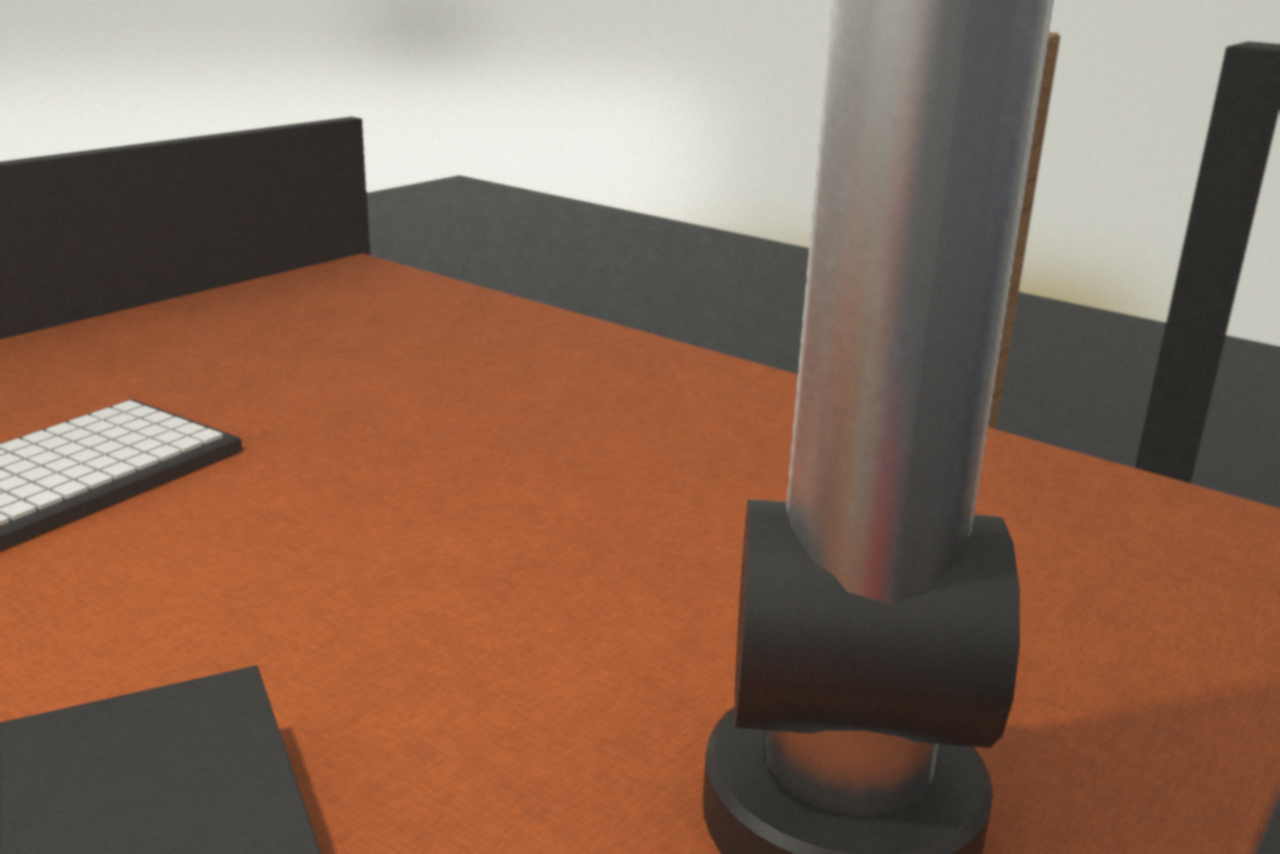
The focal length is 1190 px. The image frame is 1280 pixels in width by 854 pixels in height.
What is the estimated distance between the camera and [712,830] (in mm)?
542

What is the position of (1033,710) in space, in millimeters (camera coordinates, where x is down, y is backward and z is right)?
(154, -647, 214)

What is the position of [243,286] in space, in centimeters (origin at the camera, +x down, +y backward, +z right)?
(-15.5, -131.4, -43.7)

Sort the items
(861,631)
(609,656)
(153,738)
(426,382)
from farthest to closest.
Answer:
1. (426,382)
2. (609,656)
3. (153,738)
4. (861,631)

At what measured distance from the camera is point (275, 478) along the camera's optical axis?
34.56 inches

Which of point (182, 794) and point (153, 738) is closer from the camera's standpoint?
point (182, 794)

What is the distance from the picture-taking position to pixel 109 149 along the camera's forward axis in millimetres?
1176

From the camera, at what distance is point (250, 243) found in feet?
4.344

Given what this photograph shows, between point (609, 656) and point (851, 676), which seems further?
point (609, 656)

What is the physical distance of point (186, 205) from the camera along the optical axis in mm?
1249

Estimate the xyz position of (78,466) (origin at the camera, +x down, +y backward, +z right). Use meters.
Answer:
(0.028, -0.847, -0.399)

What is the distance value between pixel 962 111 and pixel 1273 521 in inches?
23.94

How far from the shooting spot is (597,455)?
934mm

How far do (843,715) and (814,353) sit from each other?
5.87 inches

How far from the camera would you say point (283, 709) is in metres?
0.627

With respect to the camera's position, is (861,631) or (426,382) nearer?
(861,631)

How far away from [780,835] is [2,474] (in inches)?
24.27

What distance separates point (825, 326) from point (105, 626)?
1.561 feet

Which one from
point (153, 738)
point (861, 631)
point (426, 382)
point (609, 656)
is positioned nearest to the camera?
point (861, 631)

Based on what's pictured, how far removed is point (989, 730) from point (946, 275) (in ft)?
0.622

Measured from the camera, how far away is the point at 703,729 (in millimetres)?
623

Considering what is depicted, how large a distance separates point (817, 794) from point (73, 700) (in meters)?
0.391

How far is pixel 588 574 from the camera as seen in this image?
765mm
